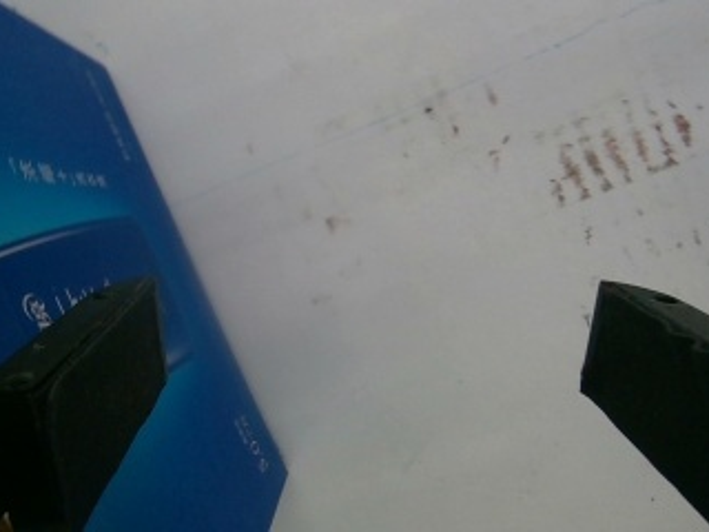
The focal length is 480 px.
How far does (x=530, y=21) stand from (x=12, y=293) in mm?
251

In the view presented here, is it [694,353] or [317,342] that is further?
[317,342]

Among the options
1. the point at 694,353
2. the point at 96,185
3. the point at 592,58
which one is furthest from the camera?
the point at 592,58

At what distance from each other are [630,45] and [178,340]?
0.258 m

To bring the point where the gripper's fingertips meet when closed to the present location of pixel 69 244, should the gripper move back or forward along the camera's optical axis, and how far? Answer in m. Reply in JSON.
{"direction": "forward", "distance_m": 0.041}

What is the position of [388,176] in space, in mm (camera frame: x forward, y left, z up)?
(253, -17, 47)

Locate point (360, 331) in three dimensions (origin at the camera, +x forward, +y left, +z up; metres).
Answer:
(0.264, -0.003, -0.036)

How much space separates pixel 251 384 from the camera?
0.880 feet

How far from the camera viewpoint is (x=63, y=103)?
7.37 inches

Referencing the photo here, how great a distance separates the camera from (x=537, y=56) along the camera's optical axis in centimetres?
24.5

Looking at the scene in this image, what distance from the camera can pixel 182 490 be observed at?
0.538ft

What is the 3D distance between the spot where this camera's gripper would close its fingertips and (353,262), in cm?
14.5

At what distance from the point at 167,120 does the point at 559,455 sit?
281 millimetres

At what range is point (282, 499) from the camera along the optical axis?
0.909ft

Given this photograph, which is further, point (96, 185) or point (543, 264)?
point (543, 264)

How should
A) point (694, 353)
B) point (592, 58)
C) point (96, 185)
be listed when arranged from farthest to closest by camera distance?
point (592, 58) → point (96, 185) → point (694, 353)

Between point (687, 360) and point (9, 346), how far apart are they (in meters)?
0.142

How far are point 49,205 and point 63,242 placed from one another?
13 millimetres

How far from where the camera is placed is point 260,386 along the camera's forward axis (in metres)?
0.268

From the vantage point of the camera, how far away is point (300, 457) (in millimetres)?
273

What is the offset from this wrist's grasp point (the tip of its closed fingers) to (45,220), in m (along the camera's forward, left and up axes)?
(0.033, 0.101, 0.022)

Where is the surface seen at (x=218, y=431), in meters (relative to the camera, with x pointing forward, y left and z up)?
(0.209, 0.060, -0.073)

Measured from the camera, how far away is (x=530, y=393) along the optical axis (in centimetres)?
26.7

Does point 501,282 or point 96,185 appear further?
point 501,282

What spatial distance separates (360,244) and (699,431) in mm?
194

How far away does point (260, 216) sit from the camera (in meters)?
0.257

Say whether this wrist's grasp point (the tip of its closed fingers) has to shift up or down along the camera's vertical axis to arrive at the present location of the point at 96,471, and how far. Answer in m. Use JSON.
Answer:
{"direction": "down", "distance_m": 0.023}
